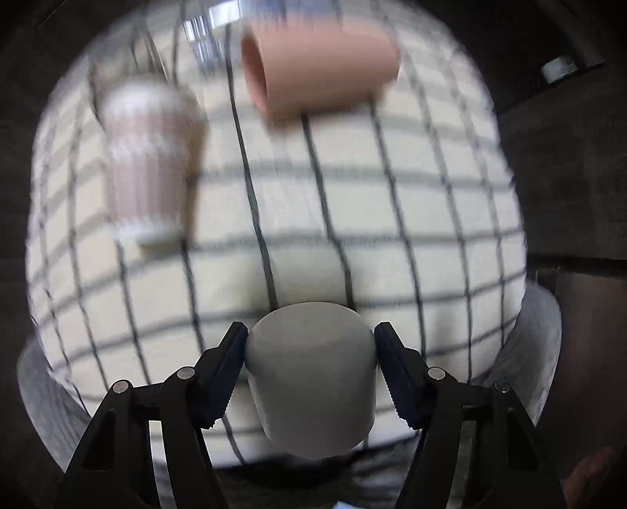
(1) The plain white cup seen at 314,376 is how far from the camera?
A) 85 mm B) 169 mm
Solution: A) 85 mm
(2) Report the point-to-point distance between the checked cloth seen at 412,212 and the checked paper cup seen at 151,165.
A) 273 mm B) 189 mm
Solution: B) 189 mm
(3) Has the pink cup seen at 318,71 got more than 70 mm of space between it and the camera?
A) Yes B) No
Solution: A) Yes
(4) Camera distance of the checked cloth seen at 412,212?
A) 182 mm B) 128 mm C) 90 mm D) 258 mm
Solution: A) 182 mm
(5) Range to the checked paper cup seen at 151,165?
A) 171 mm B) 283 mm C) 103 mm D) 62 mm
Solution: C) 103 mm
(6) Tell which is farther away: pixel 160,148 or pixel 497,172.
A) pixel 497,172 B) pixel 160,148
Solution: A) pixel 497,172
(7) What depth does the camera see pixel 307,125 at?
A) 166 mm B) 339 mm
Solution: A) 166 mm
